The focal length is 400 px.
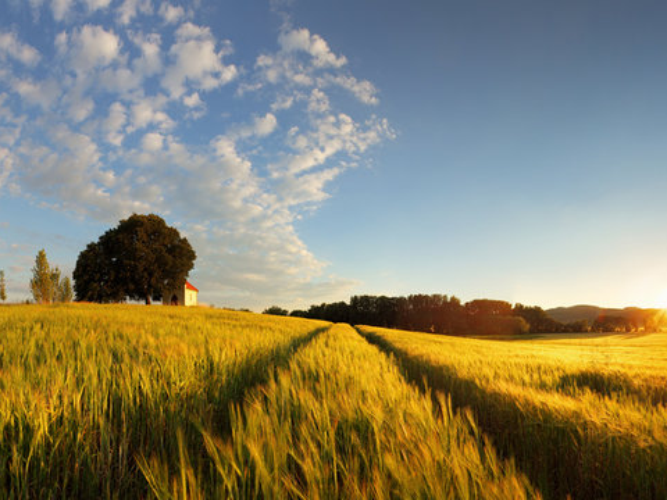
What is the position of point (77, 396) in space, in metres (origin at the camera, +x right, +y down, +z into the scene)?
(-1.48, 0.85, 2.31)

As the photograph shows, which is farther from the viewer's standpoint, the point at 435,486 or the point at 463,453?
the point at 463,453

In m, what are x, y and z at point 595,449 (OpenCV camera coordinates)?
(1.85, 1.41, 2.83)

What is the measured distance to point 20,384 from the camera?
2.55 m

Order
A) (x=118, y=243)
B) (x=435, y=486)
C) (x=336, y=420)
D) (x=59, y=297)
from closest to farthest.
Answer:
1. (x=435, y=486)
2. (x=336, y=420)
3. (x=118, y=243)
4. (x=59, y=297)

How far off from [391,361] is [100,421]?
5.81 meters

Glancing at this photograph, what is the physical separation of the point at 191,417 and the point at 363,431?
1.16 metres

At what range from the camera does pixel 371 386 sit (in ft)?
10.4

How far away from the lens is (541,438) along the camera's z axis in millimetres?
3355

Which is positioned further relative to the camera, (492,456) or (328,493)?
(492,456)

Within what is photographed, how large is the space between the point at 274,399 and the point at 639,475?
2.30 meters

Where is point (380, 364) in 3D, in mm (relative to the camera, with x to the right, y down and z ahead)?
(639, 1583, 5487)

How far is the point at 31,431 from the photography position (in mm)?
2118

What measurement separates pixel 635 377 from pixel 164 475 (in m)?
6.58

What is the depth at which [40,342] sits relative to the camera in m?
5.47

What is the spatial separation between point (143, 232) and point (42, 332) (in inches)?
1522

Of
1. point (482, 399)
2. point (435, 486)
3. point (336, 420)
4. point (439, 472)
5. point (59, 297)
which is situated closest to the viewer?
point (435, 486)

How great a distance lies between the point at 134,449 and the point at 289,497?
1456mm

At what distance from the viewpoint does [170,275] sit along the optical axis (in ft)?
142

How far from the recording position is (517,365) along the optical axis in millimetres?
6959

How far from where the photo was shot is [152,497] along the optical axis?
5.18 ft

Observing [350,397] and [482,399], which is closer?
[350,397]

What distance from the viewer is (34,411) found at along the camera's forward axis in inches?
84.4
